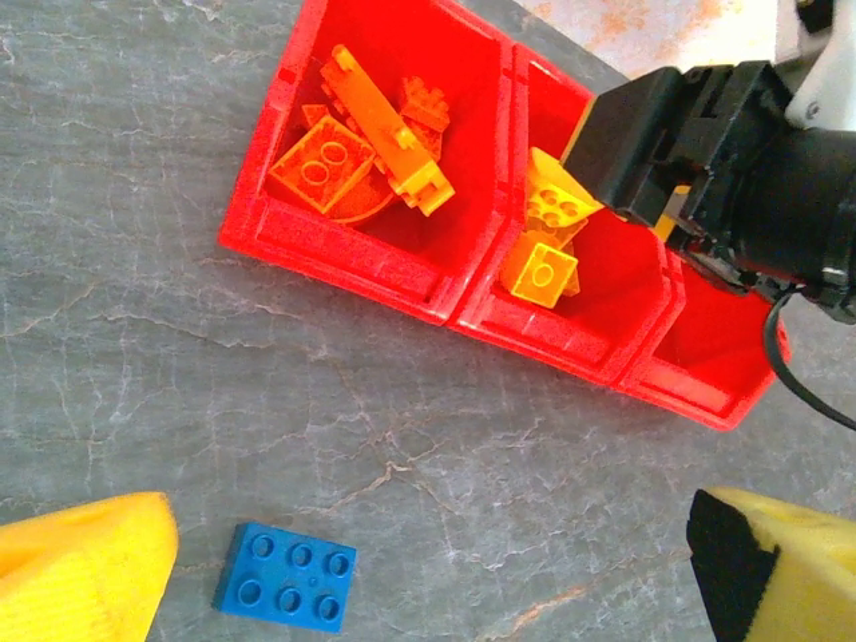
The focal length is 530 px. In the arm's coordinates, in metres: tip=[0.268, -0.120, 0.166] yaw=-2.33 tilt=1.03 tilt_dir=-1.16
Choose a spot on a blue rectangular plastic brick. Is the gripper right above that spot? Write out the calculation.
Blue rectangular plastic brick: at (289, 577)
Where the gripper would land: (237, 549)
Offset right in the image ~ 0.020 m
Offset up in the image ~ -0.010 m
Image right, in the arm's axes = (cos(yaw), sin(yaw)) = (cos(-2.33), sin(-2.33)) = (-0.688, -0.725)
Image up, in the arm's axes = (-sin(yaw), cos(yaw)) = (0.725, -0.688)
Move = offset right * image right + offset up * image up = 0.020 * (-0.688, -0.725) + (-0.010) * (0.725, -0.688) = (-0.021, -0.008) m
Goal = tip + move = (0.268, -0.120) + (-0.021, -0.008) = (0.247, -0.128) m
Distance to move = sqrt((-0.021)**2 + (-0.008)**2) = 0.022 m
Lined up (within 0.02 m)? 0.022 >= 0.02, so no
